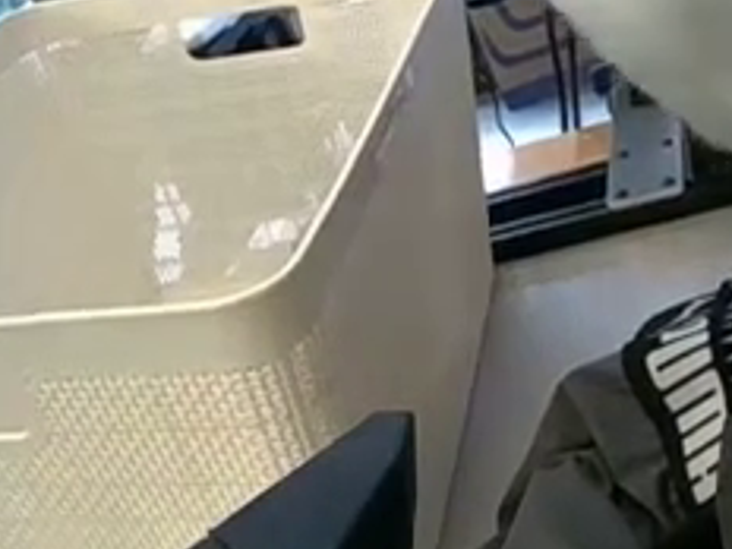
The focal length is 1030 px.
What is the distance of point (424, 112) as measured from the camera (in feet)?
1.528

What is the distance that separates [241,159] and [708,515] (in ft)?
1.498

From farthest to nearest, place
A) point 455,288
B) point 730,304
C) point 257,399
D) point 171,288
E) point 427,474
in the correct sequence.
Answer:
point 171,288 > point 455,288 > point 427,474 > point 730,304 > point 257,399

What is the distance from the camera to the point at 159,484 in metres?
0.355

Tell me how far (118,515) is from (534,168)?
0.465 metres

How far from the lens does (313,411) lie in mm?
331

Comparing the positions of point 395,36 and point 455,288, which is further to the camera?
point 395,36

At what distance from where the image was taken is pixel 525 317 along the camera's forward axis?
0.616 m

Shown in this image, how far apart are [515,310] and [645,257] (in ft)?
0.282

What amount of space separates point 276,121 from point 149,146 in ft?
0.310

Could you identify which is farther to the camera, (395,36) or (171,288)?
(171,288)

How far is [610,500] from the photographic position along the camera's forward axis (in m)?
0.343

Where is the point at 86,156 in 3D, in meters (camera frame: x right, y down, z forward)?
(-0.185, -0.079, 0.701)

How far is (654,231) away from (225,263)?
0.290m

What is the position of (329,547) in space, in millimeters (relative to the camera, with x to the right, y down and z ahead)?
(-2, 20, 73)

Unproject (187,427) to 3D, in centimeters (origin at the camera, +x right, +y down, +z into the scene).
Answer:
(-5.6, 4.9, 33.3)

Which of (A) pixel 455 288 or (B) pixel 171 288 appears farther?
(B) pixel 171 288

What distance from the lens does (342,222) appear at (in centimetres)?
34.7

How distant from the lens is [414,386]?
44.4 centimetres

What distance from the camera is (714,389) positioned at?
1.105 ft

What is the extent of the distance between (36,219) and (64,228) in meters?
0.026

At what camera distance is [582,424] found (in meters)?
0.373

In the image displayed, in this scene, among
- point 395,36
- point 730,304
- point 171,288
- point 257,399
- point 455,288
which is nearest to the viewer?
point 257,399
